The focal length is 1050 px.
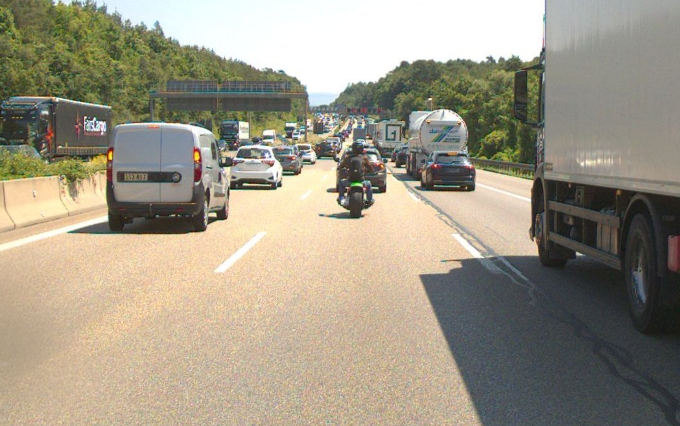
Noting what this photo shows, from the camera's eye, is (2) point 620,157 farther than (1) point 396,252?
No

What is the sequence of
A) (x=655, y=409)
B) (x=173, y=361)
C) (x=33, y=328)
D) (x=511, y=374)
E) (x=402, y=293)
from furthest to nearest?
(x=402, y=293) > (x=33, y=328) > (x=173, y=361) > (x=511, y=374) > (x=655, y=409)

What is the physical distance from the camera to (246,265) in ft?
44.9

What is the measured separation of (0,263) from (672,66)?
9.32 m

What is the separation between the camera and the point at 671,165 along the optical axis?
26.1ft

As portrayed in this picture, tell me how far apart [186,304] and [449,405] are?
4499 millimetres

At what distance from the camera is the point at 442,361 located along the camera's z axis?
7652 millimetres

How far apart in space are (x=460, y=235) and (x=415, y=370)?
37.6 feet

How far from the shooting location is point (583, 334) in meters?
8.83

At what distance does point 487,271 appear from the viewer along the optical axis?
13148 mm

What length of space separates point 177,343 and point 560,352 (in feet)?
9.76

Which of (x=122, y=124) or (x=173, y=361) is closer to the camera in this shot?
(x=173, y=361)

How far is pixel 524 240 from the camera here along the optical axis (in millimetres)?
17721

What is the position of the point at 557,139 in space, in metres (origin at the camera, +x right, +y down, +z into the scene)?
(2.66, -0.86, 12.66)

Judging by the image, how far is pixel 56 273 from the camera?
41.8 ft

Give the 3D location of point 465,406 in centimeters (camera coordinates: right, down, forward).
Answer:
(76, 110, 635)

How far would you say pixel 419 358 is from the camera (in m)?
7.75

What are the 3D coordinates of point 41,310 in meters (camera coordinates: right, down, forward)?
(-2.78, 0.86, 9.94)

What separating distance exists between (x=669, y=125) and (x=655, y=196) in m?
0.74

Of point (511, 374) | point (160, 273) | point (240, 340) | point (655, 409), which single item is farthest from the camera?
point (160, 273)

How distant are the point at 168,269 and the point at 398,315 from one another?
4.53 metres

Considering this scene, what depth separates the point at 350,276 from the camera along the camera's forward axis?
12.6 m

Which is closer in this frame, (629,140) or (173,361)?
(173,361)
